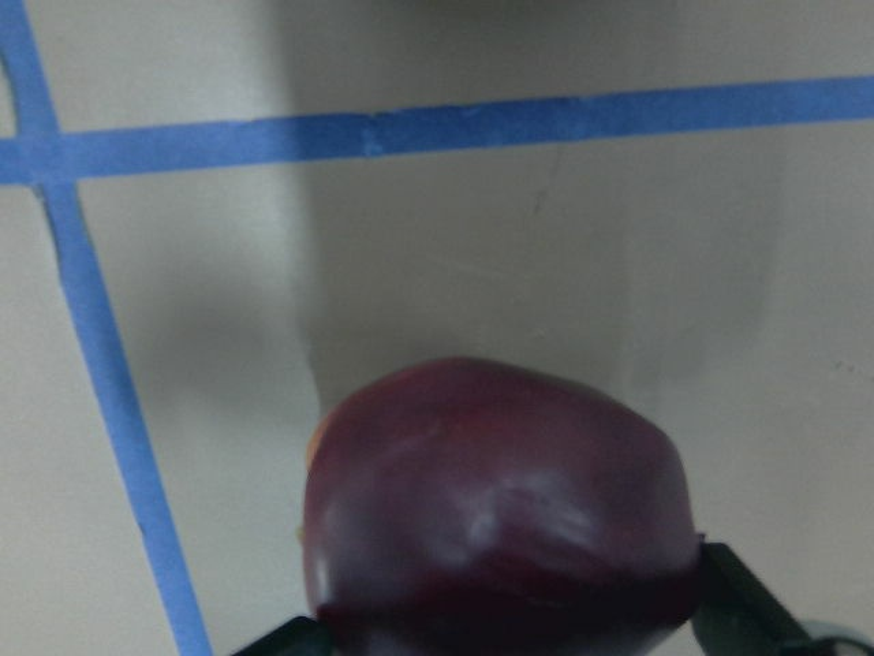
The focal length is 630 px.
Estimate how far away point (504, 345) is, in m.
0.167
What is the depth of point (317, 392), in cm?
16.7
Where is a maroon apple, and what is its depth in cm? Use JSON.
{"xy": [496, 511], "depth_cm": 12.9}
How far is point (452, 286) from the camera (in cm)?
15.9
